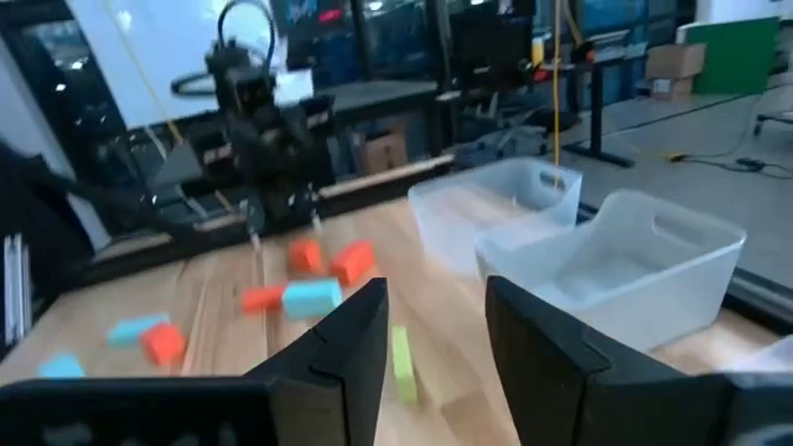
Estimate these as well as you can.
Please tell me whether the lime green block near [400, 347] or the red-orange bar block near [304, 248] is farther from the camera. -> The red-orange bar block.
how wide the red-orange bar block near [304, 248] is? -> 46 millimeters.
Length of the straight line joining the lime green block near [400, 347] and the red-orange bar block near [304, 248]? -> 266 millimeters.
